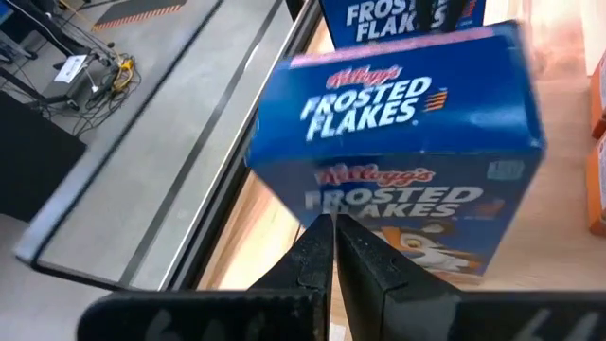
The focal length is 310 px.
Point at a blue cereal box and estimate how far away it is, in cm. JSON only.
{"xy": [399, 142], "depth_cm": 6.9}
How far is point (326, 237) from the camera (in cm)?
8.5
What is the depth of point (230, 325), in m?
0.036
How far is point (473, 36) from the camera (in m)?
0.074
